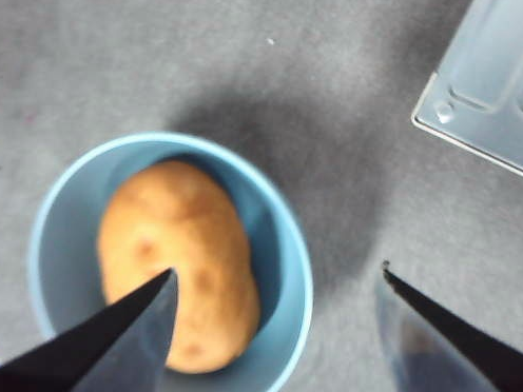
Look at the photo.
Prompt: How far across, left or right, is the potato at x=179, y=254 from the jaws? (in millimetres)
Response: 38 mm to the left.

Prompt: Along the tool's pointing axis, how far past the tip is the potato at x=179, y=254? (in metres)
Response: 0.040 m.

